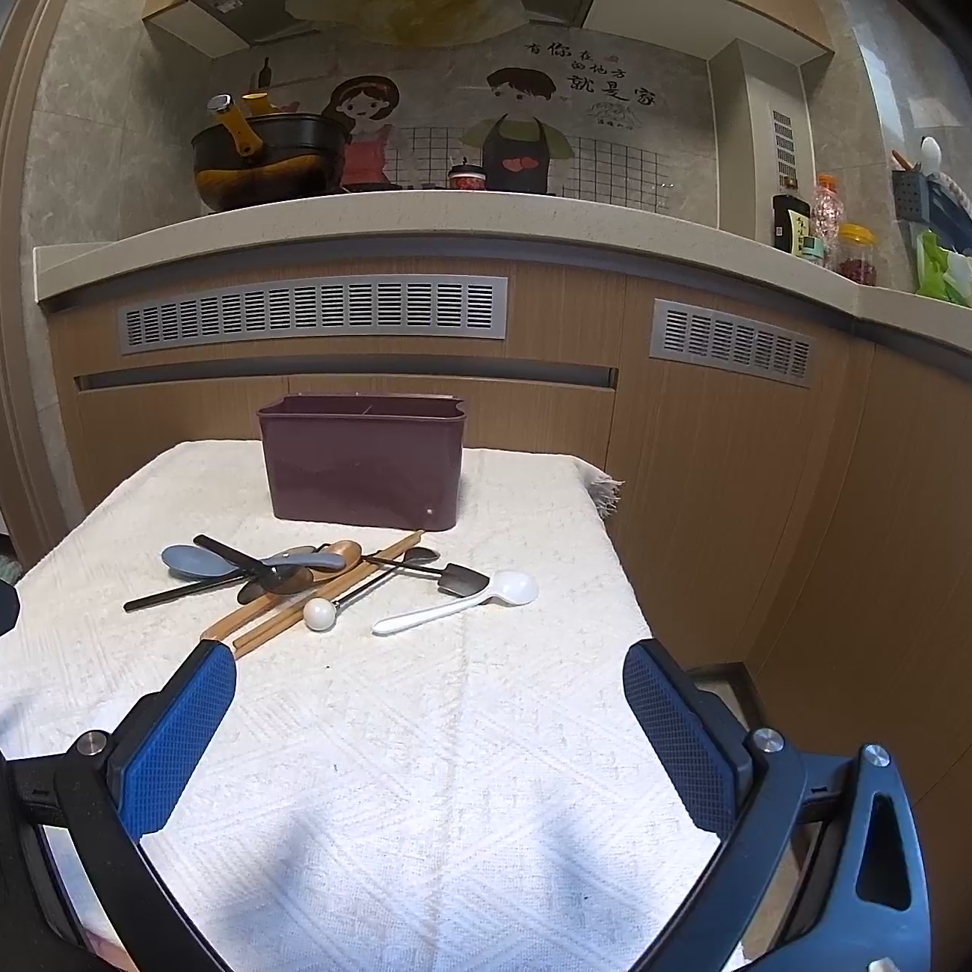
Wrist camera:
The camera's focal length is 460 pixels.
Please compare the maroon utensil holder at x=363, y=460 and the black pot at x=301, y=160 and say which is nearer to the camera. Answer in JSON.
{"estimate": "maroon utensil holder"}
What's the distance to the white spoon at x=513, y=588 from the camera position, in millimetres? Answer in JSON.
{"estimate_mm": 331}
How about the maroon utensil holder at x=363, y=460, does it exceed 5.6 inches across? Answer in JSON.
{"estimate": true}
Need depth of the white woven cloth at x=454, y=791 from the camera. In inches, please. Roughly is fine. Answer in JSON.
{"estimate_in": 8}
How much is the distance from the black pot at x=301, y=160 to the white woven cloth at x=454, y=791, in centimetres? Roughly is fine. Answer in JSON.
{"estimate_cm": 88}
